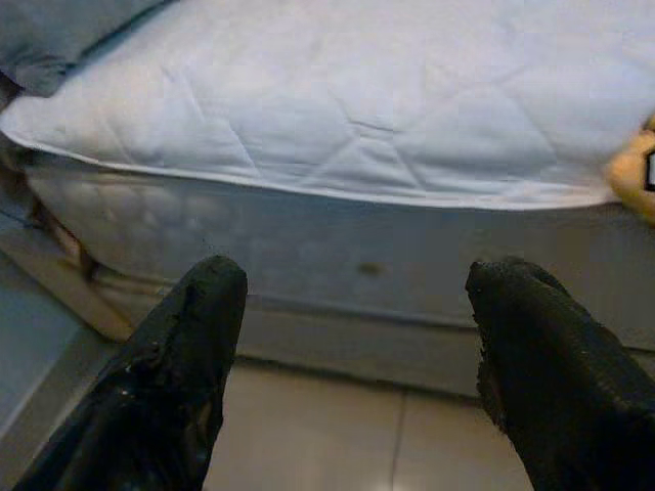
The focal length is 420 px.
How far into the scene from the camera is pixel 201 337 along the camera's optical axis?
0.07 metres

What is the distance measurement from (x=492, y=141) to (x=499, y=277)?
347 mm

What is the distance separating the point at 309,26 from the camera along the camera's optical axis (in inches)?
22.70

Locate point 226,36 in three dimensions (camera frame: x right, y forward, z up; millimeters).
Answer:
(-148, 607, 302)

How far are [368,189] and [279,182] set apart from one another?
0.10 m

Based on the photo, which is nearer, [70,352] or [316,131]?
[316,131]

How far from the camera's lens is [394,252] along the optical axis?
19.85 inches

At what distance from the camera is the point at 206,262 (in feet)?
0.30

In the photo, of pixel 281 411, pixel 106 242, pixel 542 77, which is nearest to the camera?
pixel 542 77

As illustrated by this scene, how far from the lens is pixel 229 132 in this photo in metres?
0.48

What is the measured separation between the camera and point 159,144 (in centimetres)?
51.2

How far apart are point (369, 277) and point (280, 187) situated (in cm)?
17.5

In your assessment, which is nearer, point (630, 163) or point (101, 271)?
point (630, 163)

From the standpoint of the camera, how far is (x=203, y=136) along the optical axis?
494 millimetres

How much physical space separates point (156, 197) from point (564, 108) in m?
0.48

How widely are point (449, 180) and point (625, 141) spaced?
14.8 centimetres

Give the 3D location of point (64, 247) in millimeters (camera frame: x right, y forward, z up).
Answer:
(-445, 703, -7)

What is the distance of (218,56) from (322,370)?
0.63m

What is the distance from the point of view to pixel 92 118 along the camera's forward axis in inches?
21.33

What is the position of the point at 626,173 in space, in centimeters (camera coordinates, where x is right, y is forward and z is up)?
(24.6, 34.2, 5.7)

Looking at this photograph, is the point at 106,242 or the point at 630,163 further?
the point at 106,242

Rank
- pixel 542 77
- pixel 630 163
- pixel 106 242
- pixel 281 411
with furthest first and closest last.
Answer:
pixel 281 411 > pixel 106 242 > pixel 542 77 > pixel 630 163

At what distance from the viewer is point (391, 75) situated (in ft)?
1.48
